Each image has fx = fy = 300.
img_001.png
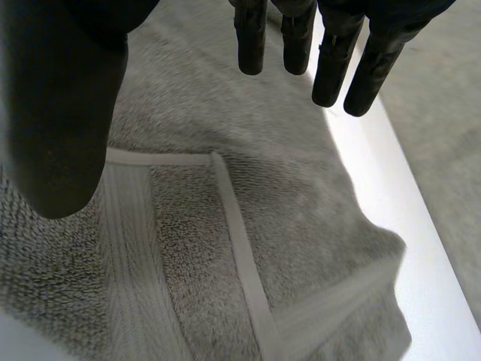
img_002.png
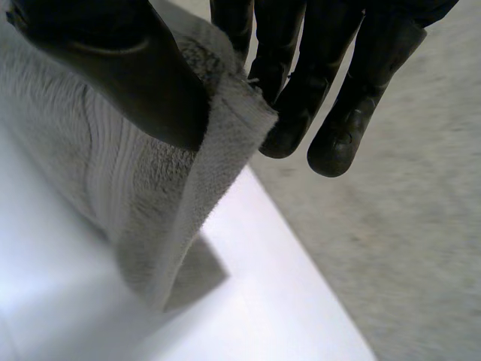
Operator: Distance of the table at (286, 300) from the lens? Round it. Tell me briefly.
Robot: The depth is 49 cm.
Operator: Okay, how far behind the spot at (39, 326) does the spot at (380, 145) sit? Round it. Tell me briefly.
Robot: About 35 cm.
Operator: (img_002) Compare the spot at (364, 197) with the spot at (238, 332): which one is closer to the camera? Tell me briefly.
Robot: The spot at (238, 332), I think.
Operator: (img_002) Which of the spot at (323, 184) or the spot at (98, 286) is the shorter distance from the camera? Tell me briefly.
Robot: The spot at (98, 286), by the look of it.
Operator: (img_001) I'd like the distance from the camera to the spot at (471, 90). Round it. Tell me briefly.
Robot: Roughly 54 cm from the viewpoint.
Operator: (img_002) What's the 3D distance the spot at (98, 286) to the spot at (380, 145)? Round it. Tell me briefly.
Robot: The distance is about 53 cm.
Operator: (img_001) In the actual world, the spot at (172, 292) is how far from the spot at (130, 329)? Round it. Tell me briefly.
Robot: 3 cm or so.
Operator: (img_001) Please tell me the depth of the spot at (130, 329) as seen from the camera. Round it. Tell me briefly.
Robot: Around 16 cm.
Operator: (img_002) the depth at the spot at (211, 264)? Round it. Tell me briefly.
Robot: Somewhere near 41 cm.
